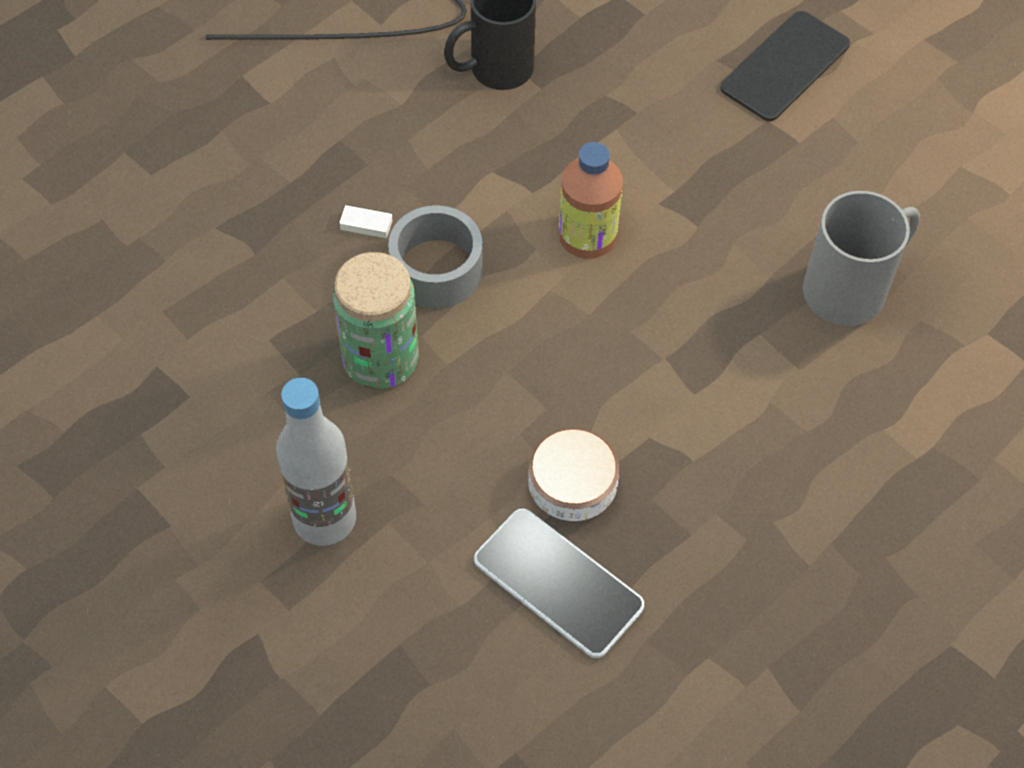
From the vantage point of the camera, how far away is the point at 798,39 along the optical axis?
1871 millimetres

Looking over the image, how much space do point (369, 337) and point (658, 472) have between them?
1.001 ft

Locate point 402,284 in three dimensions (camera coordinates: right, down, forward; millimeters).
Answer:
(-101, -92, 1545)

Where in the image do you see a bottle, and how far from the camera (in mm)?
(314, 468), 1434 mm

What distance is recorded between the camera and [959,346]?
5.502ft

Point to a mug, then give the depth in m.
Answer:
[863,236], 1.689 m

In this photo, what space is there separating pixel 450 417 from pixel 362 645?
0.815 feet

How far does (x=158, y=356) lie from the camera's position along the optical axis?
166.2 cm

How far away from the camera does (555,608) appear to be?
1.521 m

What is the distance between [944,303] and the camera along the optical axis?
1703mm

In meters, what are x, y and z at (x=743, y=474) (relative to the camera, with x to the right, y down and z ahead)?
(0.222, 0.087, 1.601)

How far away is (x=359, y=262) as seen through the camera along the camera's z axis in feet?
5.108

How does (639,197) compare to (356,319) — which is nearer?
(356,319)

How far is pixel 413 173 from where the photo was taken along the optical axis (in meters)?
1.781

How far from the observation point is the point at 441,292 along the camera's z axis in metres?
1.669

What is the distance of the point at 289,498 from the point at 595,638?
0.303 m

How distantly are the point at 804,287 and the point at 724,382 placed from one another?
14.0 cm

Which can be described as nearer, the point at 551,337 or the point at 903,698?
the point at 903,698

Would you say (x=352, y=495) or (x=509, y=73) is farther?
(x=509, y=73)
